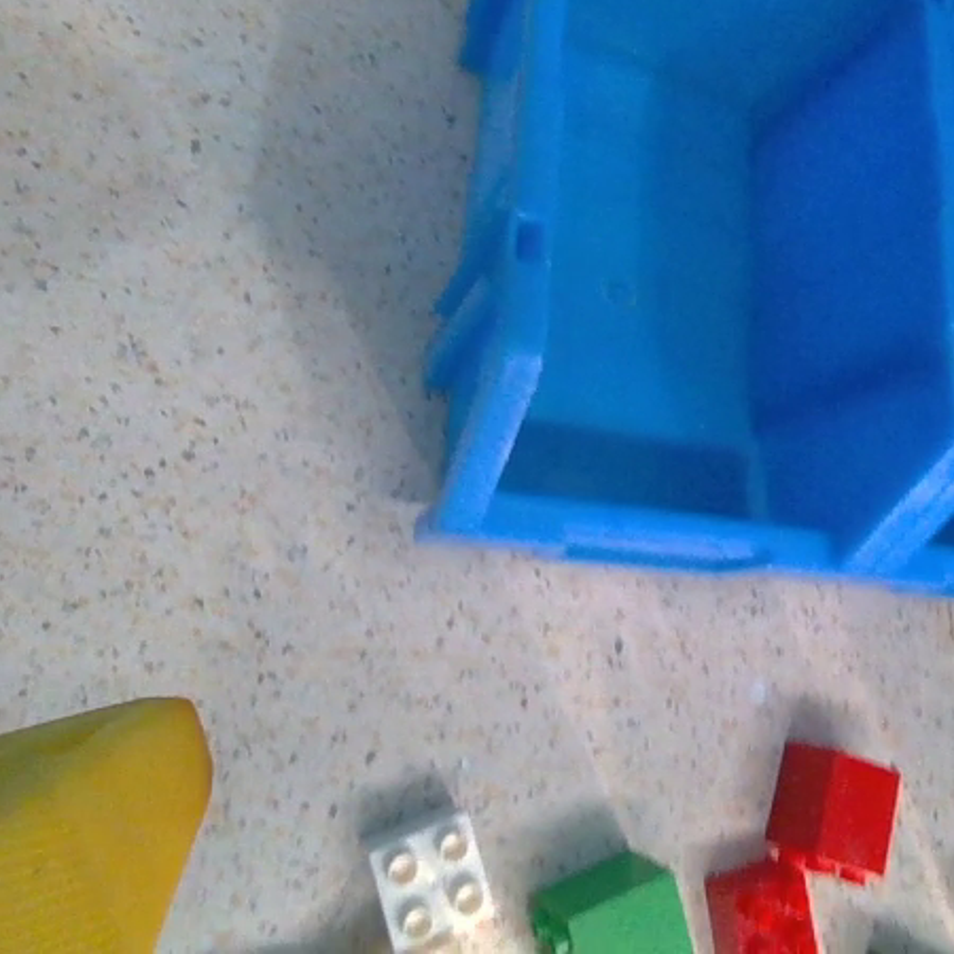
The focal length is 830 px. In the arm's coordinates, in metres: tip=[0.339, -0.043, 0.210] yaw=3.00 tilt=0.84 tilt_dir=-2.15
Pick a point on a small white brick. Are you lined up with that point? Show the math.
Small white brick: at (425, 863)
Where the gripper would land, going straight down: (356, 693)
Offset right in the picture ≈ 0.020 m
Offset up in the picture ≈ -0.050 m
Picture right, in the arm's axes = (cos(yaw), sin(yaw)) = (cos(3.00), sin(3.00)) = (-0.990, 0.141)
Picture up, in the arm's axes = (-sin(yaw), cos(yaw)) = (-0.141, -0.990)
Move = offset right * picture right + offset up * picture up = 0.020 * (-0.990, 0.141) + (-0.050) * (-0.141, -0.990) = (-0.013, 0.052) m
Target = tip + move = (0.339, -0.043) + (-0.013, 0.052) = (0.326, 0.009) m
Length of the move = sqrt((-0.013)^2 + 0.052^2) = 0.054 m
Lined up (within 0.02 m)? 0.054 >= 0.02, so no
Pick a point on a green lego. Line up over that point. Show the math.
Green lego: at (617, 906)
Where the gripper would land, going straight down: (356, 693)
Offset right in the picture ≈ 0.080 m
Offset up in the picture ≈ -0.063 m
Picture right, in the arm's axes = (cos(yaw), sin(yaw)) = (cos(3.00), sin(3.00)) = (-0.990, 0.141)
Picture up, in the arm's axes = (-sin(yaw), cos(yaw)) = (-0.141, -0.990)
Move = offset right * picture right + offset up * picture up = 0.080 * (-0.990, 0.141) + (-0.063) * (-0.141, -0.990) = (-0.070, 0.074) m
Target = tip + move = (0.339, -0.043) + (-0.070, 0.074) = (0.269, 0.031) m
Length of the move = sqrt((-0.070)^2 + 0.074^2) = 0.102 m
Lined up before the move (within 0.02 m)? 0.102 >= 0.02, so no
